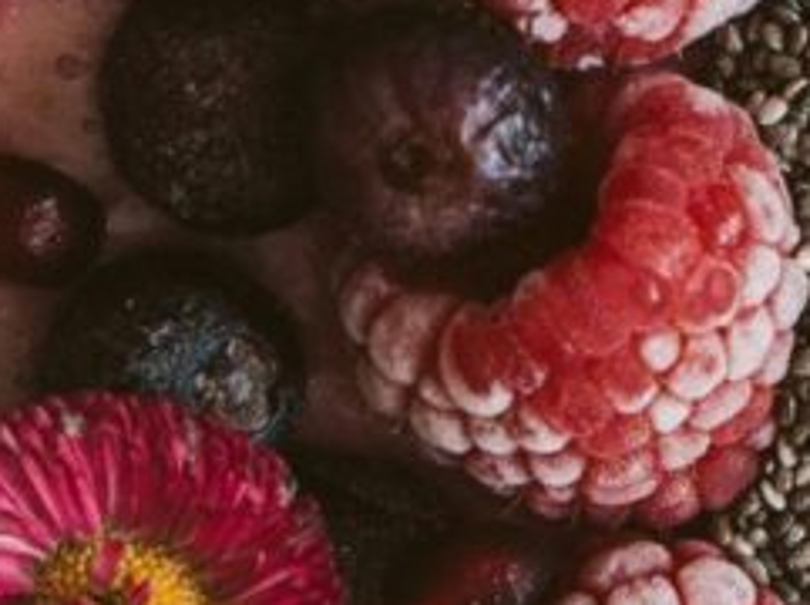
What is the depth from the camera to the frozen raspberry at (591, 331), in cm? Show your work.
Edge pixels: (341, 296), (808, 296)
Physical span parallel to the image plane ≈ 2.3 cm
Apparent span = 808 - 341 = 467 px
Focal length ≈ 6740 px
Depth = focal length * physical span / apparent span = 6740 * 2.3 / 467 = 33.2 cm
